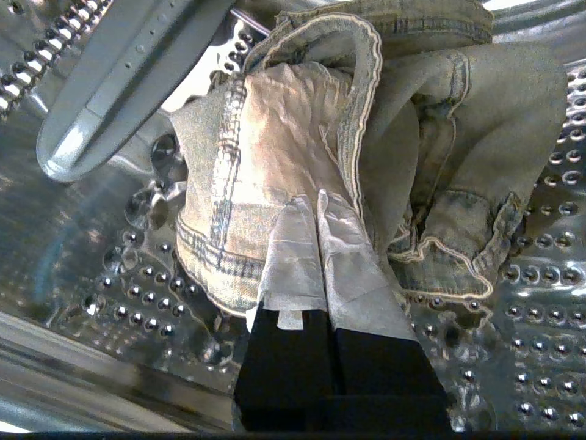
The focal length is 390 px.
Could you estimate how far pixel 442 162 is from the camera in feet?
0.898

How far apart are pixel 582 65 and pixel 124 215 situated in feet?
1.126

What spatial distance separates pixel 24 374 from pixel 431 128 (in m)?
0.272

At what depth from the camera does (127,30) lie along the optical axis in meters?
0.266

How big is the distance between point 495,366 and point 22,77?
0.341m

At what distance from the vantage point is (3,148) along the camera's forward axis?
236mm

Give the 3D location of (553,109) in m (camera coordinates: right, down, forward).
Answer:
(0.165, -0.070, 0.251)

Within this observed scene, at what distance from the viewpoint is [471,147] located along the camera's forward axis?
0.269 metres

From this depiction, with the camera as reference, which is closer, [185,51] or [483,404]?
[483,404]

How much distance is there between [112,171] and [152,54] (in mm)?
88

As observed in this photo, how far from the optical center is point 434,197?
10.35 inches

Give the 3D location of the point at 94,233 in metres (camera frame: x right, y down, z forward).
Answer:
(-0.134, 0.009, 0.259)

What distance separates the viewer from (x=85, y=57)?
10.21 inches

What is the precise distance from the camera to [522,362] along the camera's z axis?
227 millimetres

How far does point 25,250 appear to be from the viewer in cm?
23.6

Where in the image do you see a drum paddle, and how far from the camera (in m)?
[115, 79], 0.257 m

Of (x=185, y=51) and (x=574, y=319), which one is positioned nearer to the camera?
(x=574, y=319)
